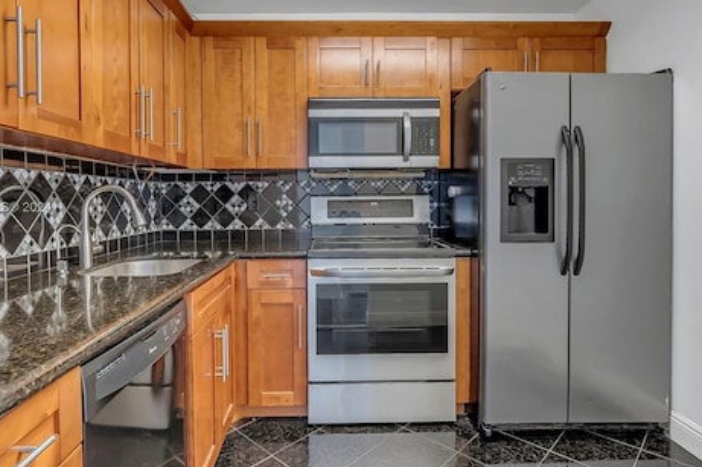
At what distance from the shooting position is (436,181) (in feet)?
9.86

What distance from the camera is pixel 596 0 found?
2634mm

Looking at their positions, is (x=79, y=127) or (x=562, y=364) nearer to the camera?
(x=79, y=127)

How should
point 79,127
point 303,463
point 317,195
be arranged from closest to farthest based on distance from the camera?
1. point 79,127
2. point 303,463
3. point 317,195

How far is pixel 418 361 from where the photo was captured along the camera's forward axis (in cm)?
241

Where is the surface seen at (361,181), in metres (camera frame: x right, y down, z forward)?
(0.07, -0.34, 2.96)

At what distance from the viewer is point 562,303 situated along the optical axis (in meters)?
2.26

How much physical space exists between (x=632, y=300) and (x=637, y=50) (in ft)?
4.39

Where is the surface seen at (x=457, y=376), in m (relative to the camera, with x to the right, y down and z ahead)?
(0.56, 0.75, 2.46)

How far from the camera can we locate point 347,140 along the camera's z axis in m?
2.58

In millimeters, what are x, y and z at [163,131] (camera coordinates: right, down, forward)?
(-932, -511, 2218)

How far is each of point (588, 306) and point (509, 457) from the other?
0.80 m

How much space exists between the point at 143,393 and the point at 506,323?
5.52ft

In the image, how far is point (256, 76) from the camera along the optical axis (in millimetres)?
2653

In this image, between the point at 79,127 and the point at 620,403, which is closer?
the point at 79,127

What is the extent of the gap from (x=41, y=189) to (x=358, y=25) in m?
1.84

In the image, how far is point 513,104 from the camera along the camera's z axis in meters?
2.18

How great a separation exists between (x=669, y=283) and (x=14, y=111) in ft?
8.89

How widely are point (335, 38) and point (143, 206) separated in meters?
1.53

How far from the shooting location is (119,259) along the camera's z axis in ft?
7.07

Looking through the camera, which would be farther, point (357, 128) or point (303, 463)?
point (357, 128)

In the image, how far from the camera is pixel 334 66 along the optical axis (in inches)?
105

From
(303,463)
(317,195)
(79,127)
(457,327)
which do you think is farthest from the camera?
(317,195)
